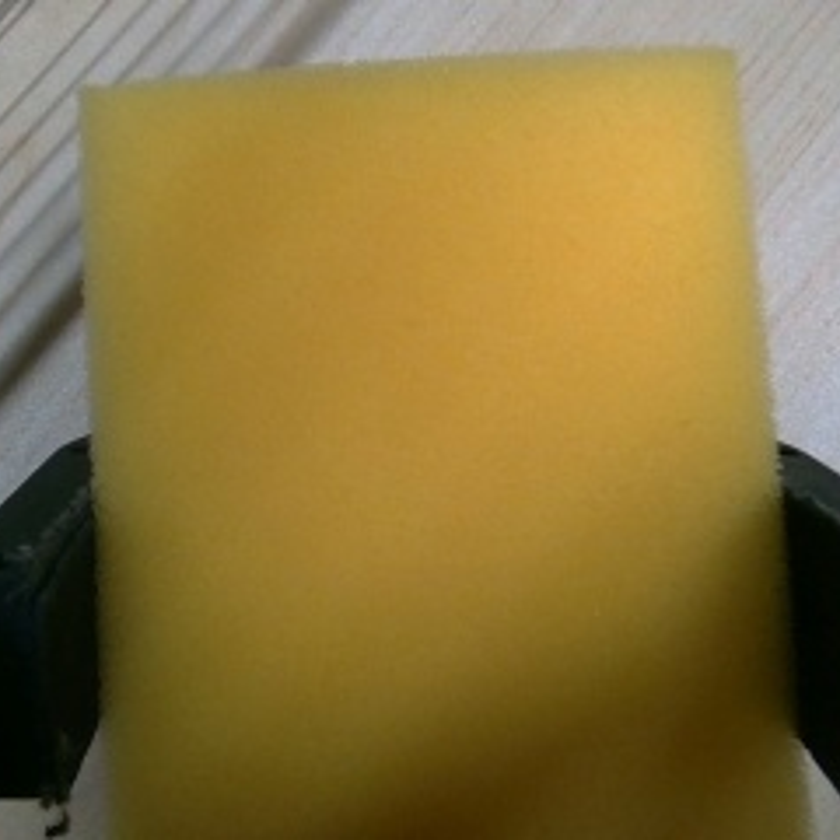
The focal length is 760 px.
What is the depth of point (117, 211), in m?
0.074
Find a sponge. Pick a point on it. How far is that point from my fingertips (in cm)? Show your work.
Where the fingertips would meet: pixel (418, 470), depth ~ 11.4 cm
Sponge: pixel (442, 593), depth ~ 7.1 cm
Ahead = object depth - fingertip depth = 7.1 - 11.4 = -4.3 cm
Right of the fingertips ~ -0.1 cm
Down from the fingertips ~ 0.9 cm
Straight-line distance = sqrt(ahead**2 + right**2 + down**2) = sqrt((-4.3)**2 + (-0.1)**2 + 0.9**2) = 4.4 cm
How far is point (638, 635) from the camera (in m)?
0.072
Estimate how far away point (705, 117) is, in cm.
7.4
